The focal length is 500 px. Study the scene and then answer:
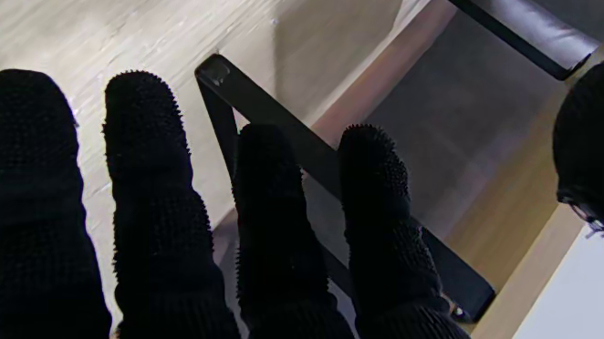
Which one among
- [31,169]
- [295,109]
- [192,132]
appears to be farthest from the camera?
[295,109]

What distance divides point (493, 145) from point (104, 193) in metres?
0.376

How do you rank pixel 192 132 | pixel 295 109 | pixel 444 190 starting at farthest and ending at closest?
pixel 444 190
pixel 295 109
pixel 192 132

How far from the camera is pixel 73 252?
0.276ft

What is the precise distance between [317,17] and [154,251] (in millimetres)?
234

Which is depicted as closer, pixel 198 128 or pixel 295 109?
pixel 198 128

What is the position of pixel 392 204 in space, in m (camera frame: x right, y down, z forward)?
(0.020, 0.007, 0.115)

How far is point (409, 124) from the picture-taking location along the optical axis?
1.620ft

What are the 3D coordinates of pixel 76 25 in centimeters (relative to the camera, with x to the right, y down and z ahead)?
(-6.5, -4.1, 13.7)

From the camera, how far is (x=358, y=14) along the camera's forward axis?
1.158 ft

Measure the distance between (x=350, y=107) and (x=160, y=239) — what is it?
413 mm

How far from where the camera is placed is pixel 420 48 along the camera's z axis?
51.1 centimetres

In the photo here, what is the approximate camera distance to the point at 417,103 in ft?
1.640

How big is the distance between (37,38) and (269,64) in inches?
6.48

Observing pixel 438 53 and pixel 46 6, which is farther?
pixel 438 53

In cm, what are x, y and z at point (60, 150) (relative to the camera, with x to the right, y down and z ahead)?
(-4.2, -0.3, 8.6)

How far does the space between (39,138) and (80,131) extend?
0.338 feet

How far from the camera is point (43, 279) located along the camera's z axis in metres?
0.079

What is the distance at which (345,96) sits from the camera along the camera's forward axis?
1.596ft

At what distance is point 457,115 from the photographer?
0.496 m

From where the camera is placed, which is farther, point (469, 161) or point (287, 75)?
point (469, 161)

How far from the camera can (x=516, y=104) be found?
49.8cm

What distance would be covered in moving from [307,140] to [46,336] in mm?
139
